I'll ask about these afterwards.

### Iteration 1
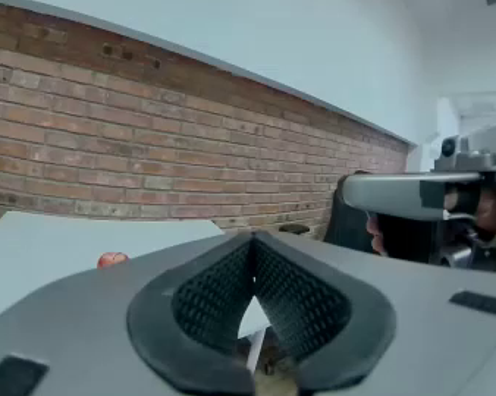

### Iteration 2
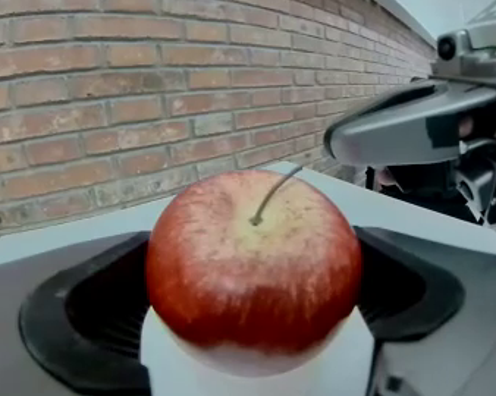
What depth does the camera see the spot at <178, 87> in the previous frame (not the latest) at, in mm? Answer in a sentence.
Its depth is about 793 mm.
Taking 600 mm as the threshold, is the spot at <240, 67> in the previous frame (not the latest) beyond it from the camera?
Yes.
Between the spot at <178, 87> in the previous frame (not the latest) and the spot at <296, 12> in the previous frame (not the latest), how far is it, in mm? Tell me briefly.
About 723 mm, straight-line.
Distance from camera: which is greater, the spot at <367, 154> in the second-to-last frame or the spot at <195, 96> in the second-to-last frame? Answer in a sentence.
The spot at <367, 154> in the second-to-last frame is more distant.
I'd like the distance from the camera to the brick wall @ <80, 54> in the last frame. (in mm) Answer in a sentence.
It's 307 mm away.
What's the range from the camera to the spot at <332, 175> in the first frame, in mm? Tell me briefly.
1547 mm or so.
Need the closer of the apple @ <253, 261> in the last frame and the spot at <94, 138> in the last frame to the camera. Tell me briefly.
The apple @ <253, 261> in the last frame, it seems.
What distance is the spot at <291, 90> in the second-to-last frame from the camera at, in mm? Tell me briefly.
Roughly 996 mm from the viewpoint.
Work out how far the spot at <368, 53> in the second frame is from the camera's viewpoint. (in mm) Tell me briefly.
Maybe 862 mm.
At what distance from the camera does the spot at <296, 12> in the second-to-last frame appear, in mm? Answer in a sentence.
The spot at <296, 12> in the second-to-last frame sits about 839 mm away.
